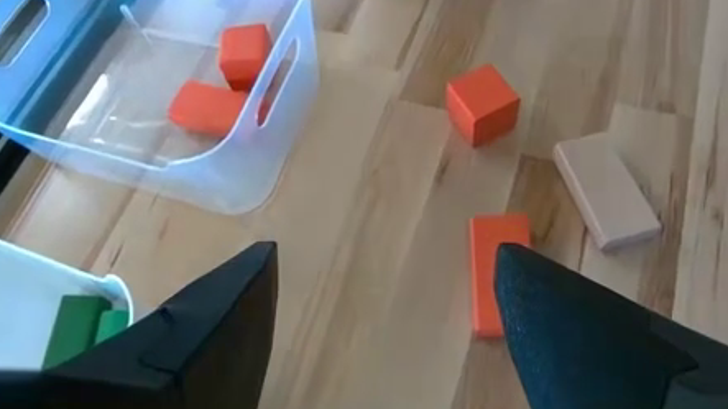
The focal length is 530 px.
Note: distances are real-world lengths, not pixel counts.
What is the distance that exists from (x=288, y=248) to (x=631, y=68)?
23.3cm

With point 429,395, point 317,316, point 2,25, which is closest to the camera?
point 429,395

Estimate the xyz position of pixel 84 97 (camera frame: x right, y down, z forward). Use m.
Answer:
(-0.201, -0.077, 0.371)

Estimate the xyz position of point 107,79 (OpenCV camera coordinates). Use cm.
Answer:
(-18.6, -9.1, 37.5)

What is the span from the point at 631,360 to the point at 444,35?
1.033 feet

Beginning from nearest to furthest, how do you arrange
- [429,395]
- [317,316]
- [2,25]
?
[429,395]
[317,316]
[2,25]

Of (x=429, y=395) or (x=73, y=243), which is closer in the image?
(x=429, y=395)

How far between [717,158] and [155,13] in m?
0.39

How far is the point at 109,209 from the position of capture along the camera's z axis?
1.078ft

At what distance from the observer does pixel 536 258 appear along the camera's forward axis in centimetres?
9.8

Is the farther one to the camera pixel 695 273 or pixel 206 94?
pixel 206 94

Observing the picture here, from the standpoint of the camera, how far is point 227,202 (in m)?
0.30

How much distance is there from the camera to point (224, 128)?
0.32 meters

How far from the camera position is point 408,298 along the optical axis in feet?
0.92

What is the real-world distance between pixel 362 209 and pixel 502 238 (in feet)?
0.26

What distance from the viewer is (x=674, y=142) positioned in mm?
298

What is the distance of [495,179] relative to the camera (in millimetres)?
303

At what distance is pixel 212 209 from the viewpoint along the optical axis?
31.6cm

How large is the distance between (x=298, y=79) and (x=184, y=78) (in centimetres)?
10.4

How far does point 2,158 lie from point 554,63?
14.36 inches

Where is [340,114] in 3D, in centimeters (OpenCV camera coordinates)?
(-1.5, -5.8, 33.7)

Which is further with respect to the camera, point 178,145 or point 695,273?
point 178,145

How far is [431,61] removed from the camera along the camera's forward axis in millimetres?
345
